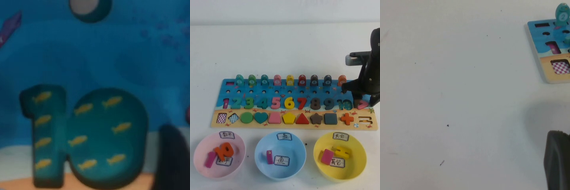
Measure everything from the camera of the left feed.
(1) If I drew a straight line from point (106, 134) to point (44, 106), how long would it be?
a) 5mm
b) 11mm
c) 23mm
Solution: c)
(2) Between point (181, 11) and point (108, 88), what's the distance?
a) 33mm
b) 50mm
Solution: a)
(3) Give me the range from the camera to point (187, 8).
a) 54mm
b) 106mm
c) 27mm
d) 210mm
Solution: b)
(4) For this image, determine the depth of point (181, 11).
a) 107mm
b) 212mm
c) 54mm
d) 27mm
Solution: a)
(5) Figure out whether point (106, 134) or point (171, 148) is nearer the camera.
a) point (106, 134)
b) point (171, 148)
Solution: b)
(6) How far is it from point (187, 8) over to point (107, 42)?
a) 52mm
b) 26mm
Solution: b)
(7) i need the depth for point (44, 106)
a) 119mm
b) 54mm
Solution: a)
